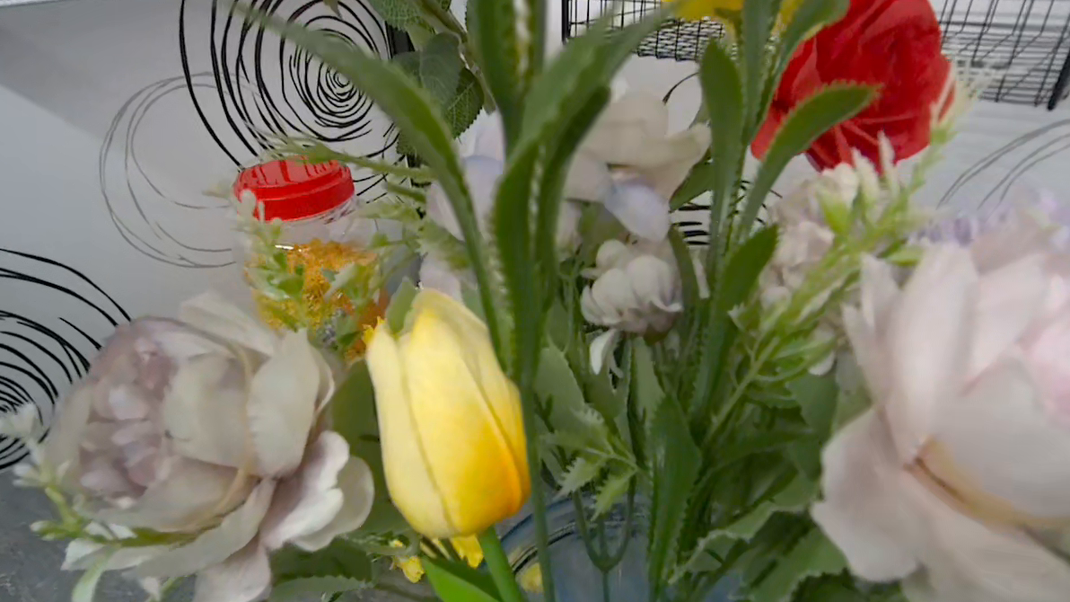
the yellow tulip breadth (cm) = 3
